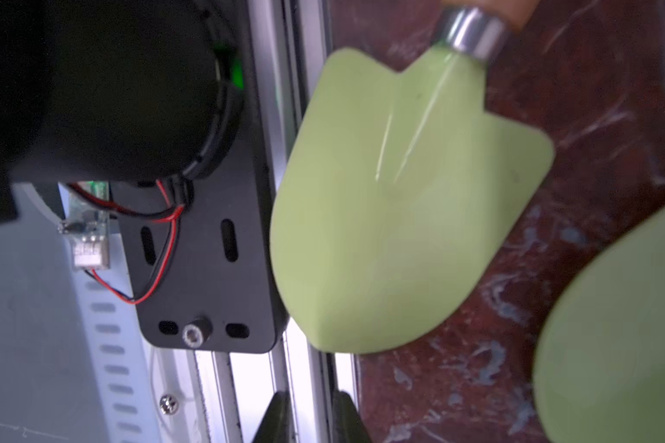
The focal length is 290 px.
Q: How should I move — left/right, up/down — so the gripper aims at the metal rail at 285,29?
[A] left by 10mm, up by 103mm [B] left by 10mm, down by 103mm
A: [A]
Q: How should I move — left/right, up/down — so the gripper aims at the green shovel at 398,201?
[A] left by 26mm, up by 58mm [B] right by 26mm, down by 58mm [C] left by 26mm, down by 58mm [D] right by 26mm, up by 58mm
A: [D]
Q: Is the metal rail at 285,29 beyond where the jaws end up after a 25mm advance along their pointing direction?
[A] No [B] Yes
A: [B]
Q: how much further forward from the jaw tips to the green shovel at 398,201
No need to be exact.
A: 20mm.
